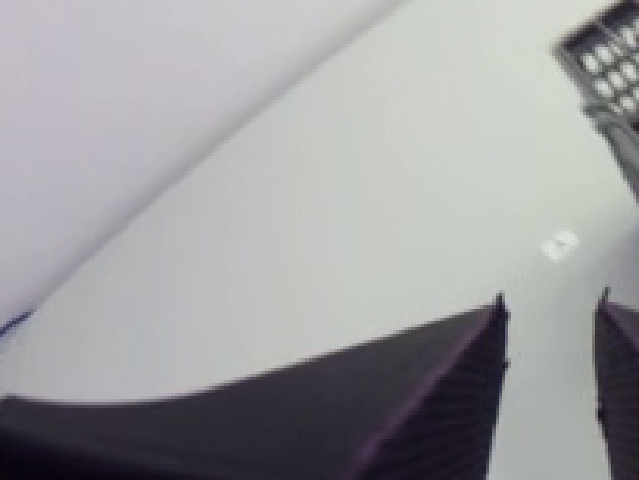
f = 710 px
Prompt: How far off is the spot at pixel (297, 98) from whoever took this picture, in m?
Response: 0.658 m

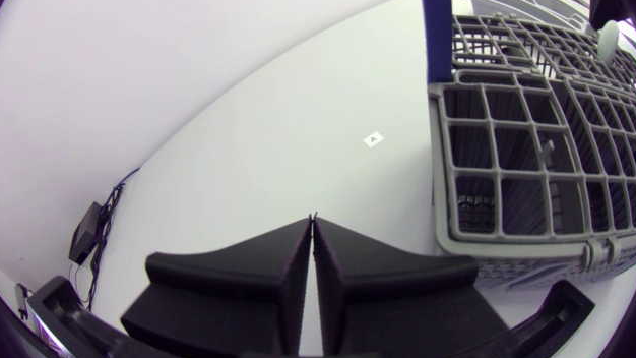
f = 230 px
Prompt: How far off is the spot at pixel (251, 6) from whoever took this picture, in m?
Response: 0.380 m

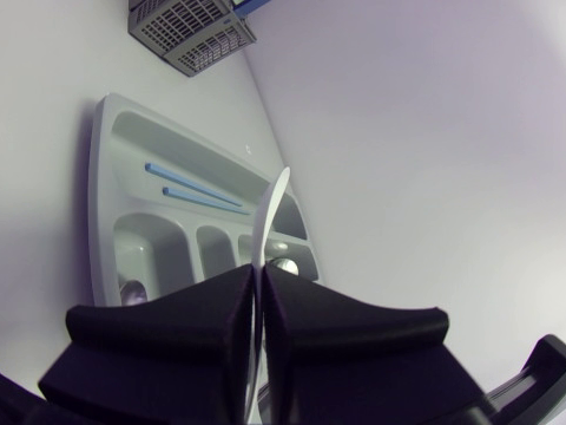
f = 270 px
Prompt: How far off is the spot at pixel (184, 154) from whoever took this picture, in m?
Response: 0.238 m

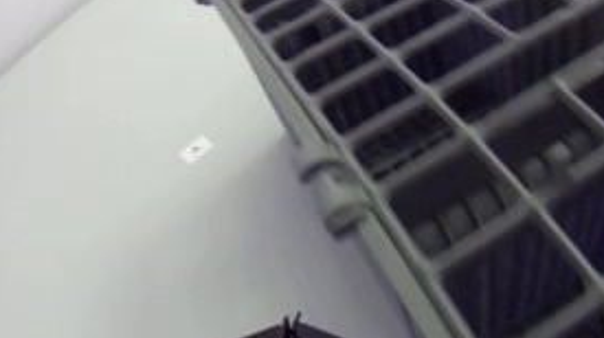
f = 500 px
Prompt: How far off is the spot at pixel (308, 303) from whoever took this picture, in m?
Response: 0.208 m

